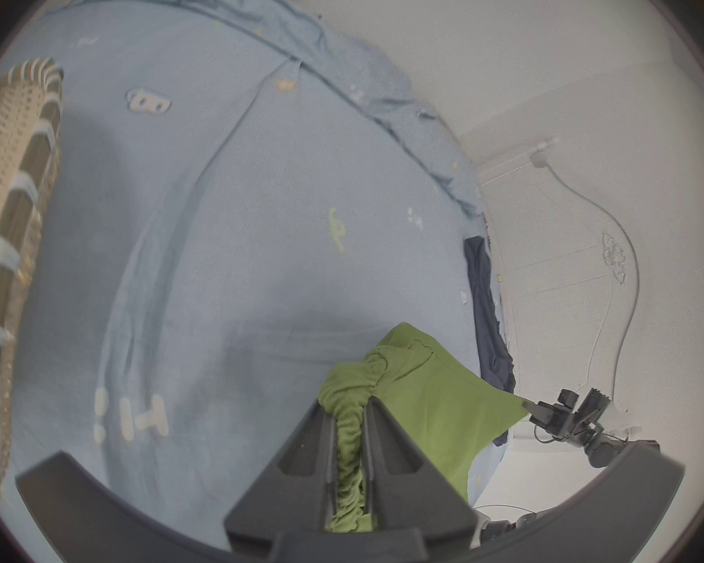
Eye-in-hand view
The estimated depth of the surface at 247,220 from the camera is 15 centimetres.
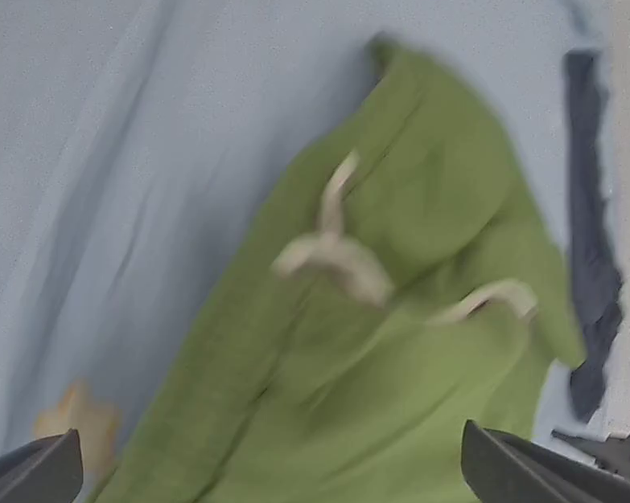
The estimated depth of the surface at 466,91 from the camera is 27 centimetres.
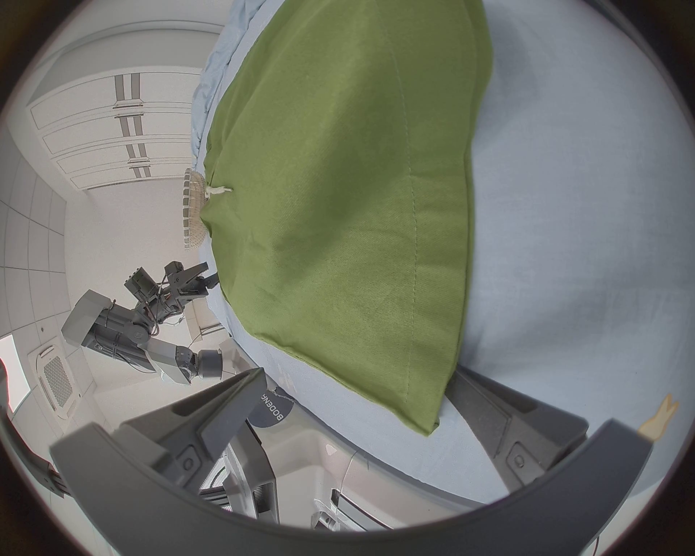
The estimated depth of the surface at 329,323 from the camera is 13 centimetres.
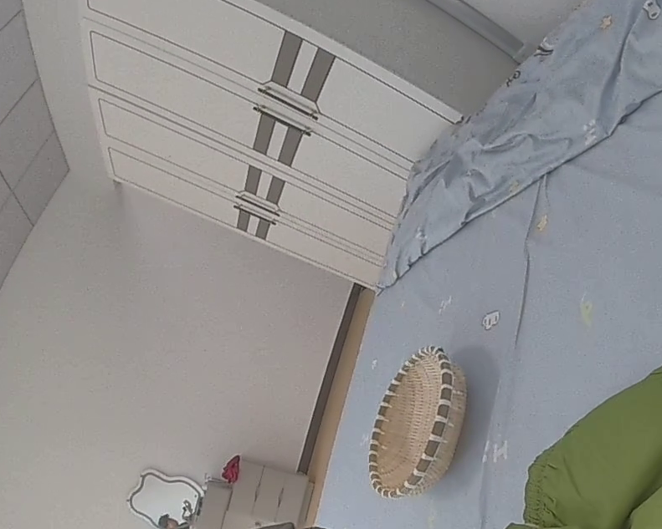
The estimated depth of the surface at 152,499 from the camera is 319 centimetres.
